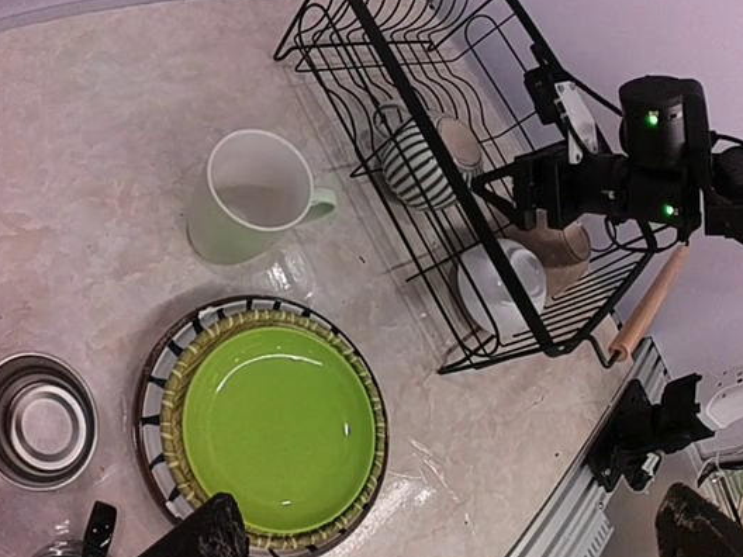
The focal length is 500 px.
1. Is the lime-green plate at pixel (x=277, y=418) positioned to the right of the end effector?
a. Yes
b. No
b
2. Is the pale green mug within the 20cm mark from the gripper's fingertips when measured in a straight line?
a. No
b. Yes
a
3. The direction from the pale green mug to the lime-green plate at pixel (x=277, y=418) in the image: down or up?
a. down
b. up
a
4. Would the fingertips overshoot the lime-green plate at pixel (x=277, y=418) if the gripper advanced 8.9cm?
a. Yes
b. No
b
